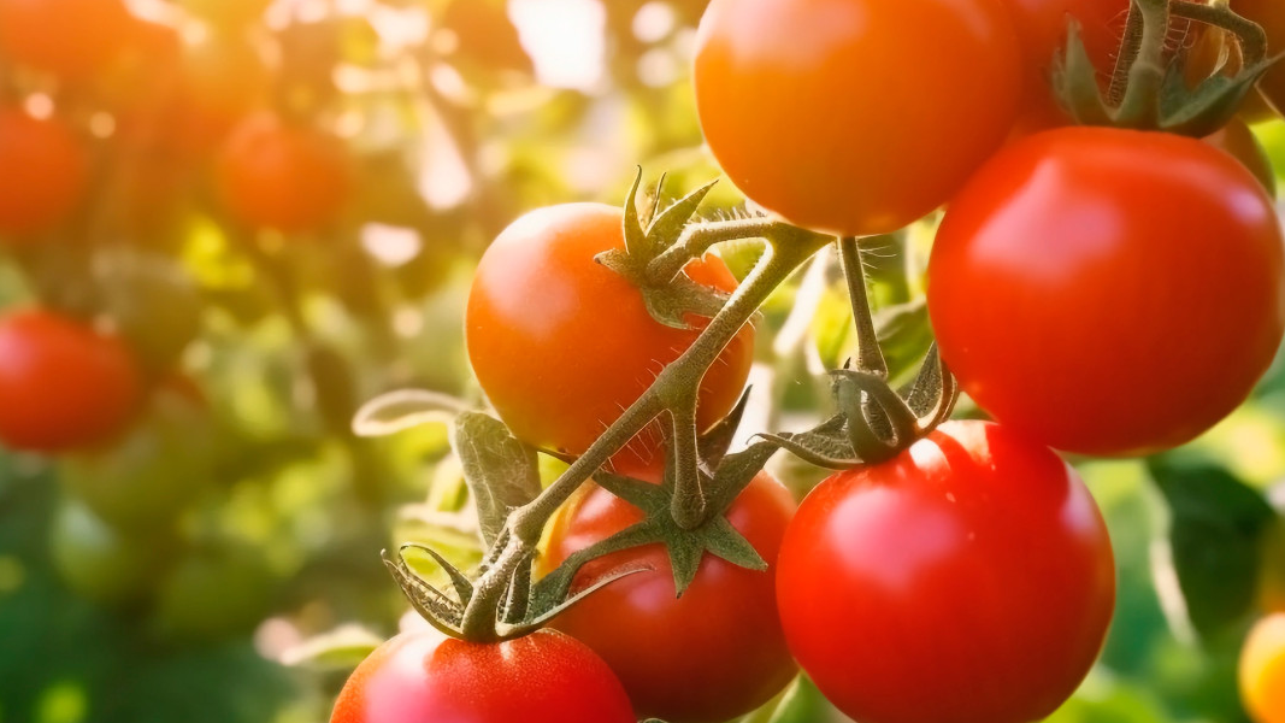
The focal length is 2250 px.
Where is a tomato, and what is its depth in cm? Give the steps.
Position in the image: (1108, 289)
Edges: (927, 289), (1284, 286)
Apparent size = √((1284 - 927)² + (289 - 286)²) = 357 px
Real size ≈ 5.2 cm
Depth = focal length · real size / apparent size = 2250 · 5.2 / 357 = 32.8 cm
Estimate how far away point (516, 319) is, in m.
0.363
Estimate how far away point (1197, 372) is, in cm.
32.5
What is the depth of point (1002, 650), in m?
0.341
